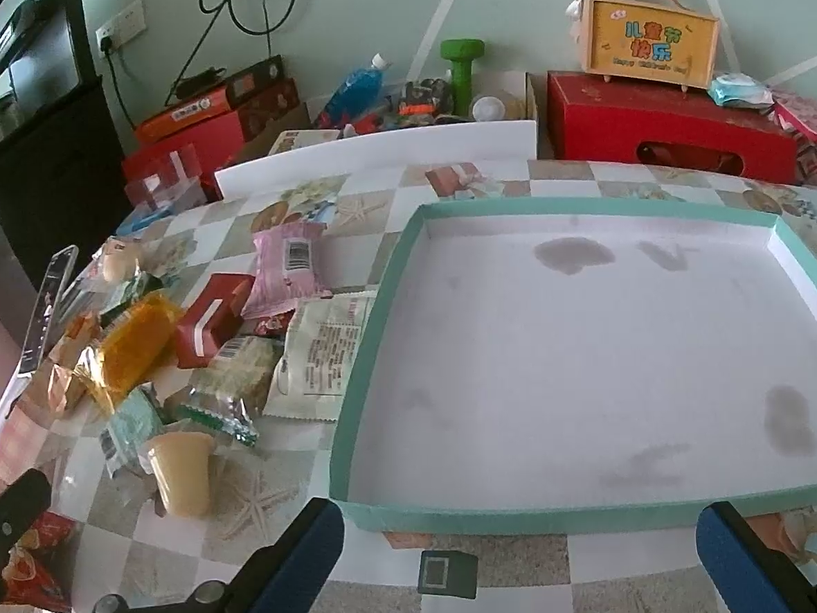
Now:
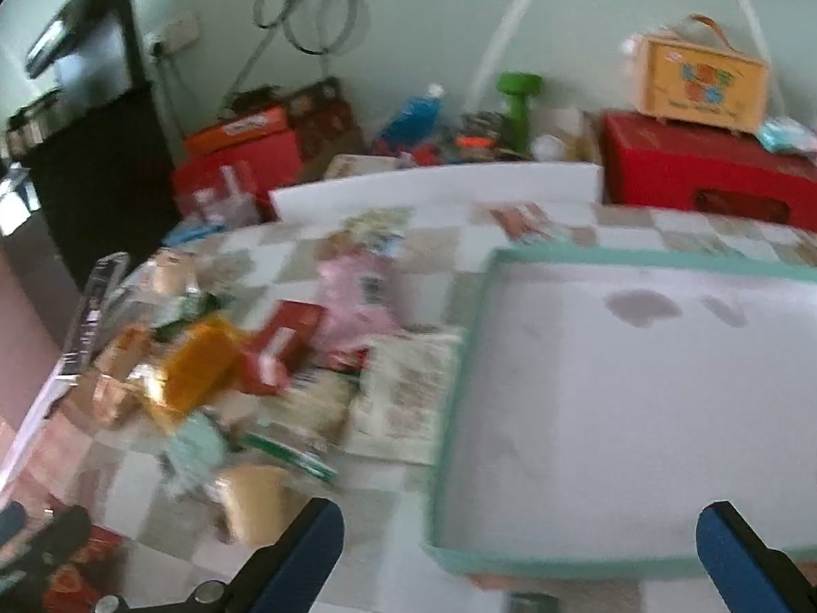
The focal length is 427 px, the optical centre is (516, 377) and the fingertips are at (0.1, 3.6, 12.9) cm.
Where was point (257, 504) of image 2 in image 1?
[181, 471]
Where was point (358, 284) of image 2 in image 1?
[285, 250]
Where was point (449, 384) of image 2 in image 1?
[361, 338]
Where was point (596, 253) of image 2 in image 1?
[524, 203]
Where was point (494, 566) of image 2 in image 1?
[407, 523]
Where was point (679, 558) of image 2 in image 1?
[608, 510]
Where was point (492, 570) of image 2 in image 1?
[406, 527]
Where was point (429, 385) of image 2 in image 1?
[345, 341]
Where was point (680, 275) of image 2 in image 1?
[615, 221]
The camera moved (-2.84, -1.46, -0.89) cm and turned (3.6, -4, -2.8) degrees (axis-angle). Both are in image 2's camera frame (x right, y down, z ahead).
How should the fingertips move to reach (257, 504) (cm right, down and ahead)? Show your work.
Same point in image 1: (181, 471)
Lens distortion: too large to triangulate
Depth: about 17.8 cm
Right of the camera: about -12.9 cm
Down from the camera: about 6.4 cm
Offset = (right, down, depth) - fingertips = (-12.9, 6.4, 17.8) - (0.1, 3.6, 12.9) = (-13.0, 2.8, 4.9) cm
Between the fingers? no
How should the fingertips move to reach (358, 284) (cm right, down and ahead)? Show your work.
Same point in image 1: (285, 250)
Lens distortion: too large to triangulate
Depth: about 28.4 cm
Right of the camera: about -11.2 cm
Down from the camera: about -6.6 cm
Offset = (right, down, depth) - fingertips = (-11.2, -6.6, 28.4) - (0.1, 3.6, 12.9) = (-11.3, -10.2, 15.5) cm
Between the fingers? no
